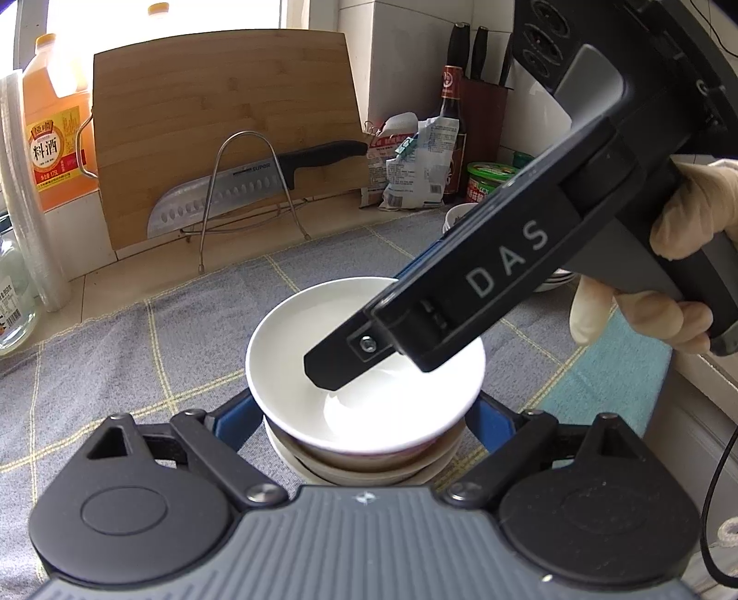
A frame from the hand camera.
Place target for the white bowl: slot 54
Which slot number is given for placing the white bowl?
The white bowl should go in slot 54.
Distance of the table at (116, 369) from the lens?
about 0.241 m
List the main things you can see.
White bowls, cutting board, knife, wire rack, bottles, packets, grey cloth, gloved hand, black gripper and black device.
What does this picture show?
It shows a kitchen counter with a stack of white bowls by a black gripper, and a gloved hand holding a black device.
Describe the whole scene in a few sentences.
A stack of white bowls sits on a grey cloth with yellow lines, on a kitchen counter, with a black gripper in front of it. A gloved hand holds a black device marked DAS on the right. Behind the bowls are a wooden cutting board, a knife with a black handle, and several bottles and packets.
